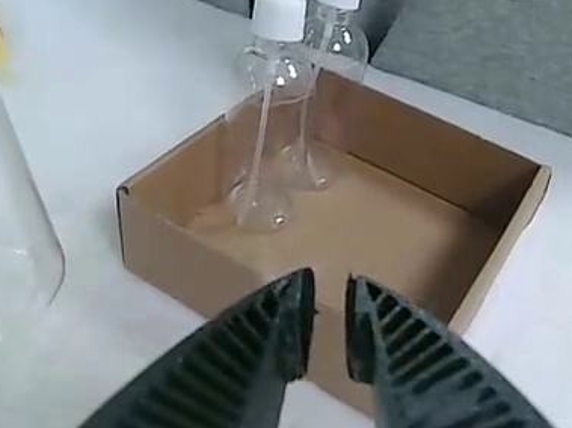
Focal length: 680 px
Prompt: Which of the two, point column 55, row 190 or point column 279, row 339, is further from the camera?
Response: point column 55, row 190

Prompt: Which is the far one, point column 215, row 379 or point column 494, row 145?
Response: point column 494, row 145

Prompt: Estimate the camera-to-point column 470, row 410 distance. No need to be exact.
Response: 4 inches

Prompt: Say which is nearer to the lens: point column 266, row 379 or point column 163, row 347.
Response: point column 266, row 379

